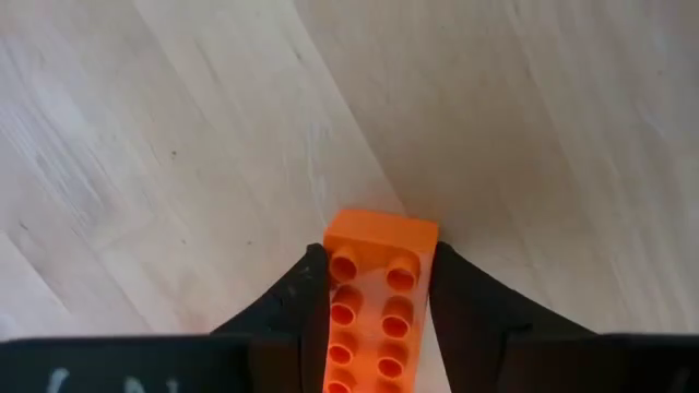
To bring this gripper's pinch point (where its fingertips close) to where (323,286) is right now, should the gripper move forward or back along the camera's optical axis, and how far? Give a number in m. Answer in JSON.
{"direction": "back", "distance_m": 0.035}

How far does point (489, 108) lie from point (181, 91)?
97 mm

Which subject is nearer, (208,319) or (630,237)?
(630,237)

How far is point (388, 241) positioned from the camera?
0.310 feet

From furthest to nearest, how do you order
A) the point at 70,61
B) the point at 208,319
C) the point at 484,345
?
the point at 208,319
the point at 70,61
the point at 484,345

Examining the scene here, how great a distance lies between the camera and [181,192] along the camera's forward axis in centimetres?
13.3

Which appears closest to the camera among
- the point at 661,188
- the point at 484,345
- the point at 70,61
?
the point at 484,345

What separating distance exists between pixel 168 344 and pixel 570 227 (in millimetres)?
101

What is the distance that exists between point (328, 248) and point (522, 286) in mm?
61

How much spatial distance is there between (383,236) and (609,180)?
6.0 cm

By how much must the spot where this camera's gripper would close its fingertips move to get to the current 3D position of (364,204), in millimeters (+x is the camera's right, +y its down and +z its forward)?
(-6, -18, 4)

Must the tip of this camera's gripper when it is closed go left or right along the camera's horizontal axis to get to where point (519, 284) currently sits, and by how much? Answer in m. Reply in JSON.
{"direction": "right", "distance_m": 0.041}

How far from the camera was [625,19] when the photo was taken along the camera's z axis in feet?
0.256

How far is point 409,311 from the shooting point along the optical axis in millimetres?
99

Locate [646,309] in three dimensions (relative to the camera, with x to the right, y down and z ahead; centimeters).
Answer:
(8.4, 3.1, 10.0)

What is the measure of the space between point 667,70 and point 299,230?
10.8 centimetres

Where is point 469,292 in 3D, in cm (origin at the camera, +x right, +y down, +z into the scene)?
(2.4, 1.9, 7.3)

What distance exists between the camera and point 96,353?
36 millimetres

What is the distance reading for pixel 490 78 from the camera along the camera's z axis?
3.54 inches

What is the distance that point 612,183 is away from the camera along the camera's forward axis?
0.298 feet

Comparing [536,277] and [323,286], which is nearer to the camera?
[323,286]

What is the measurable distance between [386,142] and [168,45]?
0.077 meters

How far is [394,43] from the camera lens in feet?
0.306

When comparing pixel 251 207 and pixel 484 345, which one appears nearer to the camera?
pixel 484 345

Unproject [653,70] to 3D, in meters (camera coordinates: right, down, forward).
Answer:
(0.069, -0.030, 0.080)

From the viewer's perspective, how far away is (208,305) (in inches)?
5.99

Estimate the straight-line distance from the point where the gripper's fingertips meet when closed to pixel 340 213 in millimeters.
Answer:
21
